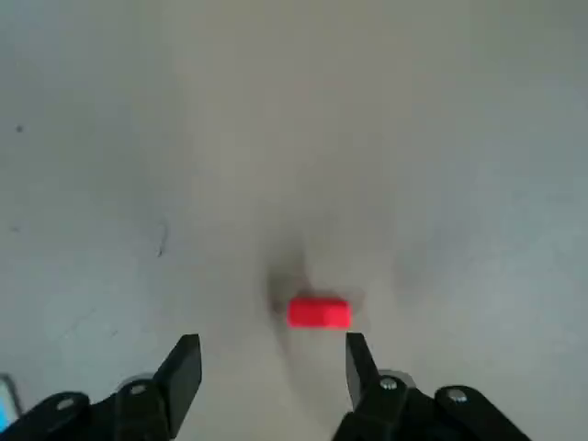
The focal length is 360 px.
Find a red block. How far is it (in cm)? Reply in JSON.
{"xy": [307, 311], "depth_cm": 17.9}
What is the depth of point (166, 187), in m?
0.19
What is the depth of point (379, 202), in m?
0.18
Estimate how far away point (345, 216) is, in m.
0.18
